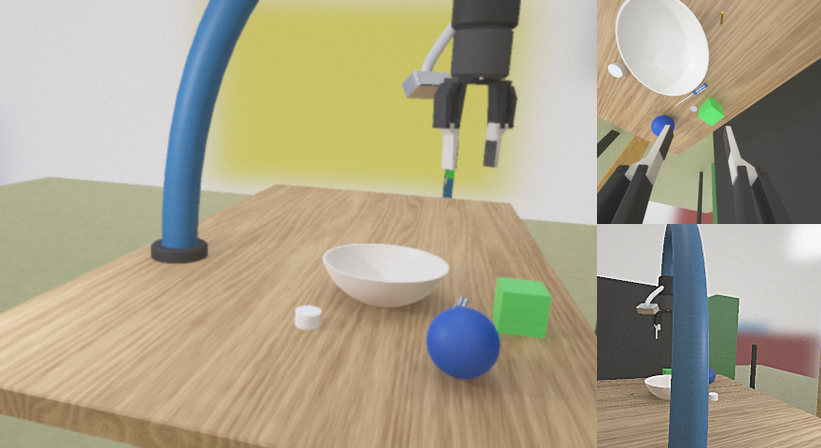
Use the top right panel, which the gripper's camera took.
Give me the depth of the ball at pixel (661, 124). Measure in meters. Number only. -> 0.282
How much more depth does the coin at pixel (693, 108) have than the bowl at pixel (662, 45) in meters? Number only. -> 0.098
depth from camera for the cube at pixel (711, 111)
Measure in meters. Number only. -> 0.263
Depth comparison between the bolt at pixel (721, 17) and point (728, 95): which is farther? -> point (728, 95)
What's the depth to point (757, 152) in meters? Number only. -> 0.479
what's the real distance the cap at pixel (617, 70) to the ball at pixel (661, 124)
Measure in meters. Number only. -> 0.159
